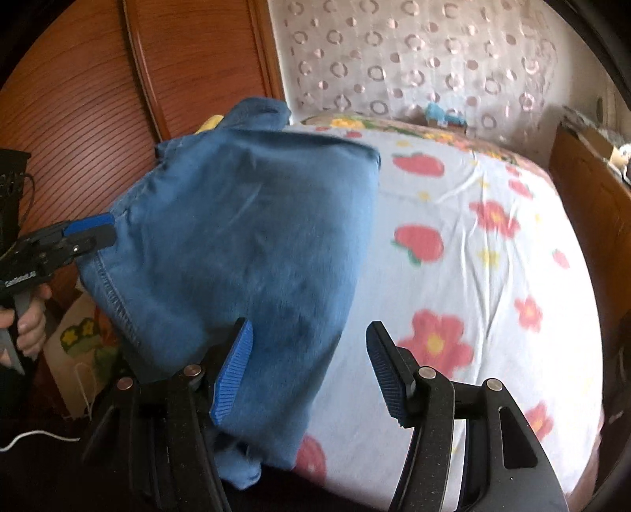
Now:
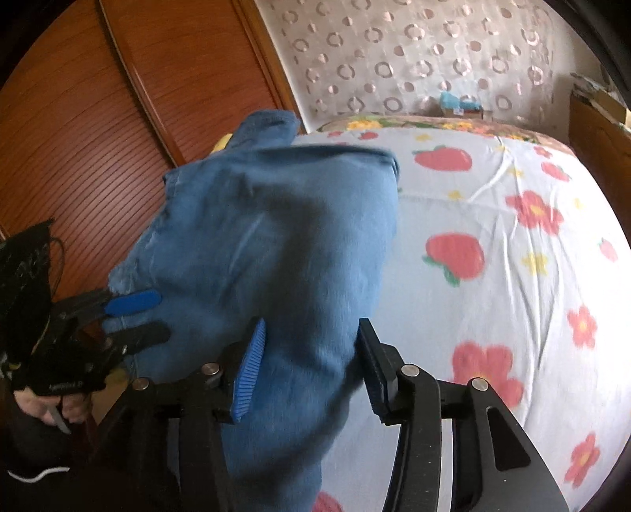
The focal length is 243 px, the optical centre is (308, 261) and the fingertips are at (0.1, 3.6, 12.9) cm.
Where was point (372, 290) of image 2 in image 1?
[353, 265]
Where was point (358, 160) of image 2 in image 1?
[349, 152]
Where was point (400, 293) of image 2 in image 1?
[369, 267]
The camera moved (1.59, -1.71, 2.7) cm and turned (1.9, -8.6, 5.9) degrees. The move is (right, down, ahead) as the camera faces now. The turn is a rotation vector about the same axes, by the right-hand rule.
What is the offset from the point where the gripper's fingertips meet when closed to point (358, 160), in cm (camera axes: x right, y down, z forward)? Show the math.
Match in image 1: (349, 152)
Lens distortion: too large to triangulate
Estimated depth ≈ 16.8 cm
Right of the camera ≈ 3.8 cm
Down from the camera ≈ -7.5 cm
From the fingertips = (right, down, depth) - fingertips = (3.8, -7.5, 16.8) - (0.1, 3.6, 12.9) = (3.7, -11.1, 3.9) cm
Between the fingers? no
